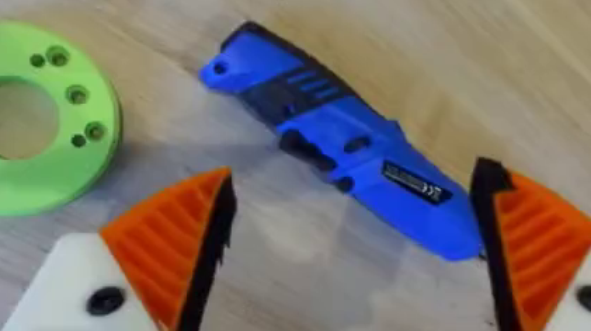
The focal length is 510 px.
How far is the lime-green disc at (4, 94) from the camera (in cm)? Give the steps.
True size ~ 8.9 cm
Edges: (4, 23), (4, 215)
Size in the image = 215 - 23 = 192 px
Depth = focal length * true size / size in the image = 510 * 8.9 / 192 = 23.6 cm
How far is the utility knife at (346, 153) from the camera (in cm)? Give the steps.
True size ~ 4.8 cm
Edges: (326, 179), (377, 114)
Size in the image = sqrt((377 - 326)**2 + (179 - 114)**2) = 83 px
Depth = focal length * true size / size in the image = 510 * 4.8 / 83 = 29.5 cm
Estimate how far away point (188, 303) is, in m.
0.124
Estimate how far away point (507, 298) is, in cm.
12.6
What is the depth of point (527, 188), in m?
0.157
